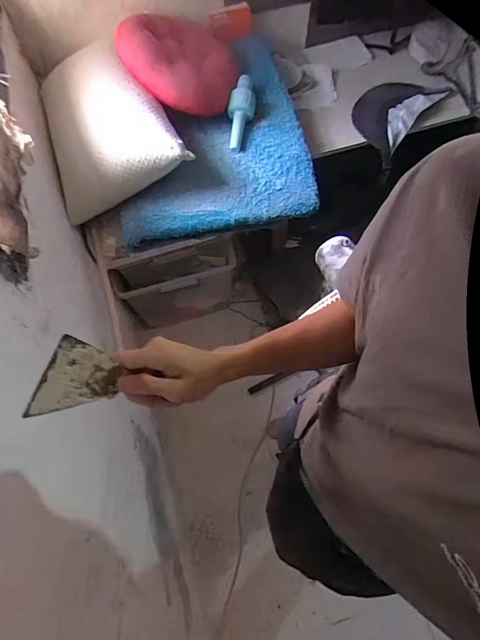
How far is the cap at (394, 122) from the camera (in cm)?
128.1
